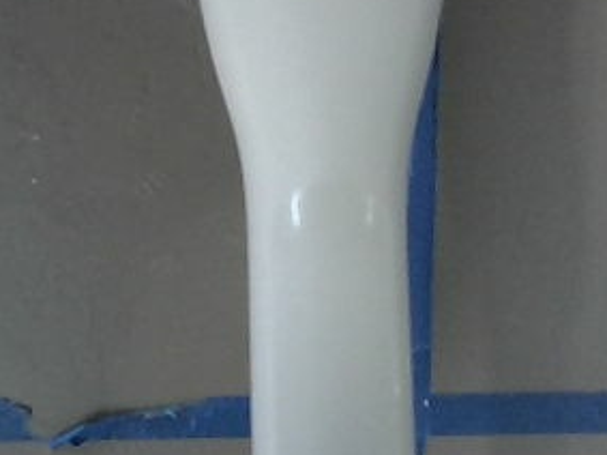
Along the viewing direction, how far away is the surface at 352,127? Roughly is fine.
Answer:
about 14 centimeters
The surface at 329,170 and the surface at 447,164: which one is nearer to the camera?
Answer:
the surface at 329,170
distance the surface at 183,59 and the surface at 329,170
Roughly is fine.
Answer:
about 7 centimeters
What is the depth value of the surface at 228,198? Roughly is fine.
Answer:
about 21 centimeters
Depth of the surface at 183,59 from the viewer? Roughly is fine.
Answer:
about 20 centimeters
I want to know how far the surface at 595,222 is from the camera. Roughly is fine.
Answer:
about 22 centimeters
